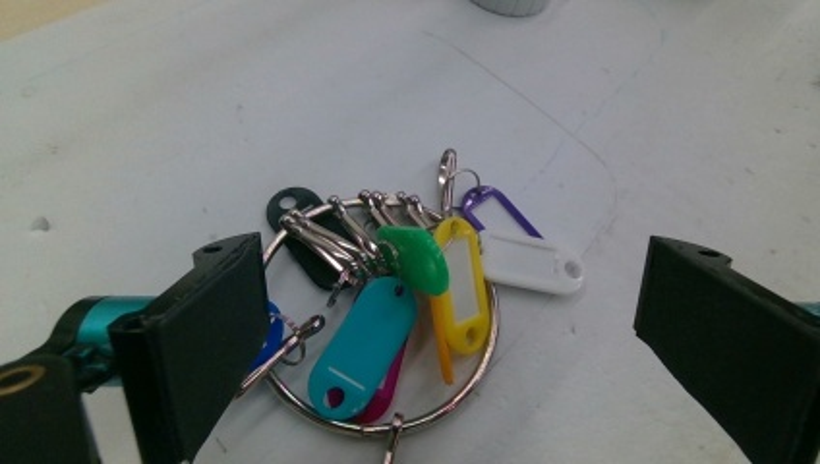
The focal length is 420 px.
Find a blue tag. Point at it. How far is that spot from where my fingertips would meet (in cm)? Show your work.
Where the fingertips would meet: pixel (448, 255), depth ~ 11.2 cm
Blue tag: pixel (351, 368), depth ~ 12.7 cm
Forward = object depth - fingertip depth = 12.7 - 11.2 = 1.5 cm
Right of the fingertips ~ -2.8 cm
Down from the fingertips ~ 3.5 cm
Total distance = sqrt(forward**2 + right**2 + down**2) = sqrt(1.5**2 + (-2.8)**2 + 3.5**2) = 4.7 cm
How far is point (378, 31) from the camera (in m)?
0.215
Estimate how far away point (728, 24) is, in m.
0.267
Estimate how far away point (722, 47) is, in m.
0.254
